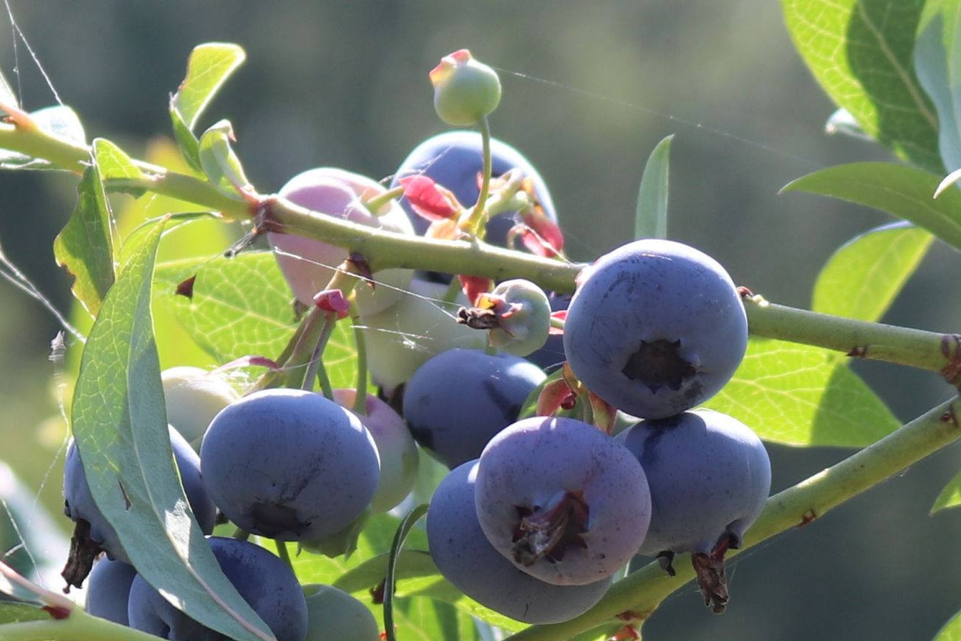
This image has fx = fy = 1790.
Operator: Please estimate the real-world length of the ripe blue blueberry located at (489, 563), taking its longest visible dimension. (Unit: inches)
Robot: Roughly 0.6 in.
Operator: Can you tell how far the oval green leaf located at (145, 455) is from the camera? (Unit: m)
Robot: Roughly 0.148 m.
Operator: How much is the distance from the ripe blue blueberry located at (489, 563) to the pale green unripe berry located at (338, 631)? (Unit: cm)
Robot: Roughly 1.7 cm.
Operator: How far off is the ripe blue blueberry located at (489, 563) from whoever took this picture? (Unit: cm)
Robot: Roughly 15.3 cm.
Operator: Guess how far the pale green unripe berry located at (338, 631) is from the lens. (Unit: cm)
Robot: Roughly 16.2 cm.
